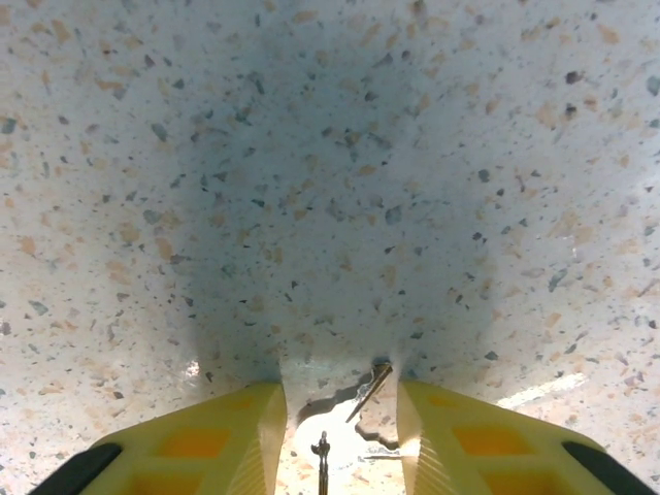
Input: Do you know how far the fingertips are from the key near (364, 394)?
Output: 0.7 centimetres
